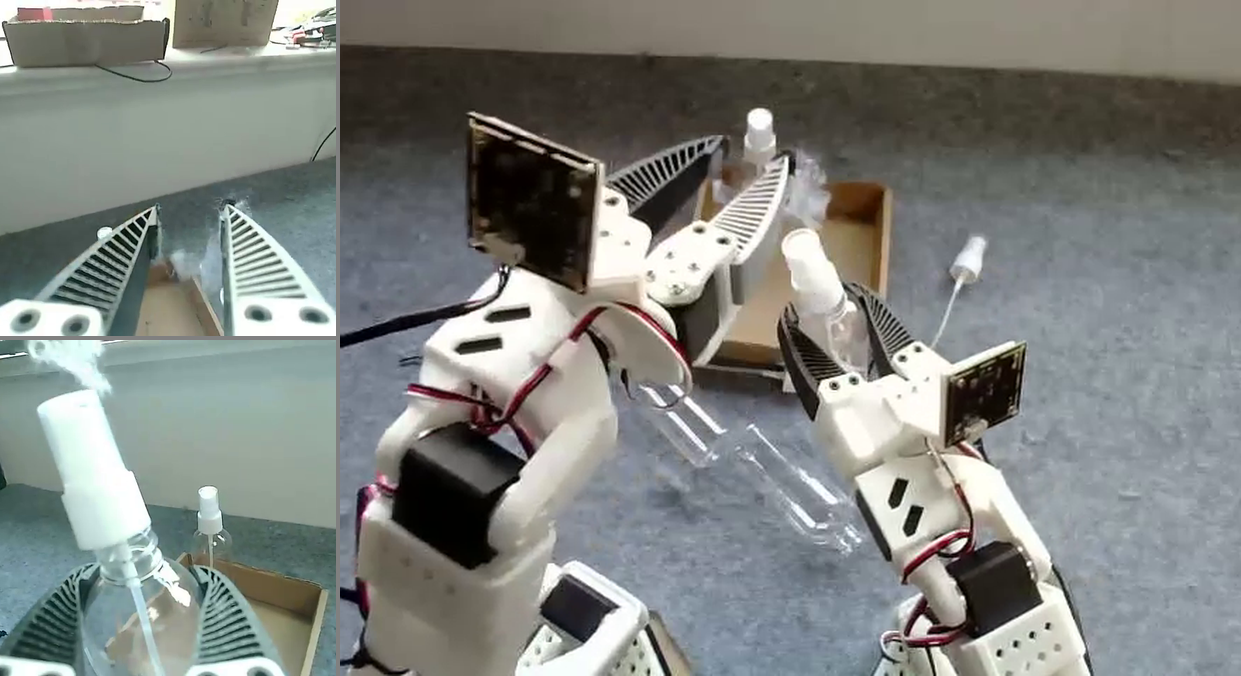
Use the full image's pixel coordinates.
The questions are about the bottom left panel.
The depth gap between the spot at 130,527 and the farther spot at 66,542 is 16.2 in.
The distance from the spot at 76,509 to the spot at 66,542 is 17.4 in.
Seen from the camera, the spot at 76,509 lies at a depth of 3.5 in.
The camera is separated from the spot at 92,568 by 4.4 in.
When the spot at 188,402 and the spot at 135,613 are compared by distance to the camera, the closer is the spot at 135,613.
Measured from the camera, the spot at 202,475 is 20.3 in away.
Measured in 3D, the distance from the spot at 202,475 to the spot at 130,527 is 17.1 in.
